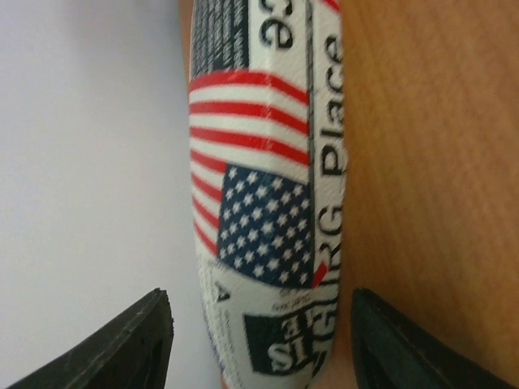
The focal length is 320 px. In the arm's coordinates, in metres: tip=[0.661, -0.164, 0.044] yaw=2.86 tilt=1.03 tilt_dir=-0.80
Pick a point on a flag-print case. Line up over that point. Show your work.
Flag-print case: pixel (269, 156)
Where the gripper would land: (261, 311)
Offset right in the picture ≈ 0.020 m
Offset up in the picture ≈ 0.043 m
Picture right, in the arm's axes = (cos(yaw), sin(yaw)) = (cos(2.86), sin(2.86)) = (-0.961, 0.278)
Picture up, in the arm's axes = (-sin(yaw), cos(yaw)) = (-0.278, -0.961)
Move = offset right · picture right + offset up · picture up = 0.020 · (-0.961, 0.278) + 0.043 · (-0.278, -0.961) = (-0.031, -0.036) m
New position = tip + move = (0.661, -0.164) + (-0.031, -0.036) = (0.630, -0.200) m
Distance to move = √((-0.031)² + (-0.036)²) = 0.048 m
Lined up to begin with (within 0.02 m)? 0.048 ≥ 0.02, so no
